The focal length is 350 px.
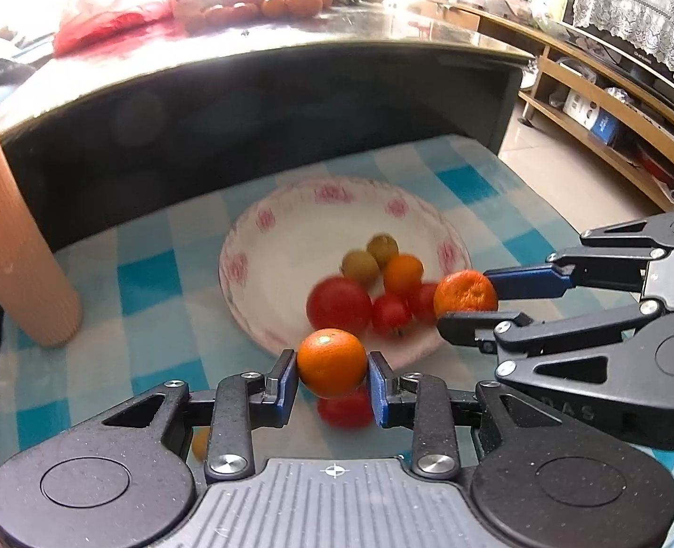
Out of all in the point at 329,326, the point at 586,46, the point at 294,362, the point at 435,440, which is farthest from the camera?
the point at 586,46

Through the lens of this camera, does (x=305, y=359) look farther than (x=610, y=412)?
Yes

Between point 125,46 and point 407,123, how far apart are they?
375mm

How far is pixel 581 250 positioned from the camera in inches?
5.80

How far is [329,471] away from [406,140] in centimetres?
40.3

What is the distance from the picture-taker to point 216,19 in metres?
0.323

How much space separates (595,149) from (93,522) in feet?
4.457

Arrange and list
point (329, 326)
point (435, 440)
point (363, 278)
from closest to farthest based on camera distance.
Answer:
point (435, 440) → point (329, 326) → point (363, 278)

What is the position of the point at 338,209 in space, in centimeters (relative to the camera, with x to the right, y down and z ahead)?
(0.1, -5.7, 31.0)

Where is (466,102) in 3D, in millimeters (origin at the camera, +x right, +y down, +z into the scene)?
(165, -218, 389)

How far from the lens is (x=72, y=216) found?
0.263 meters

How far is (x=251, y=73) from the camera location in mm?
252

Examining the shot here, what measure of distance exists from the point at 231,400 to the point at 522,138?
54.82 inches

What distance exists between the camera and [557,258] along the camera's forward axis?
157mm

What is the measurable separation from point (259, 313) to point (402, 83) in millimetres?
273

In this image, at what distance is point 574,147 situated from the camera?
1.129 m

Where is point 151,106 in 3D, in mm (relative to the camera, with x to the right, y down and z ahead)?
(-148, -134, 231)

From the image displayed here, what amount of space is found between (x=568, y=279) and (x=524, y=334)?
0.177 feet

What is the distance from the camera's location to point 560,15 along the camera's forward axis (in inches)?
37.18

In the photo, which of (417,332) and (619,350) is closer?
(619,350)

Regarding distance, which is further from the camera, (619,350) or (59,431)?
(59,431)

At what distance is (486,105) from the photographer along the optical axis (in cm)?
40.6

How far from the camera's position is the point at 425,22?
1.375 feet
